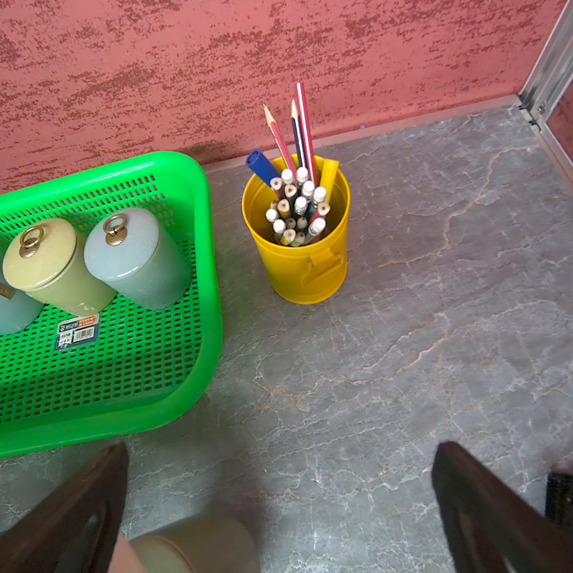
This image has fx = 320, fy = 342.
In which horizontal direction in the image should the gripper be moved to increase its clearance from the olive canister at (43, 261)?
Right
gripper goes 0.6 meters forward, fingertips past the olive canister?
Yes
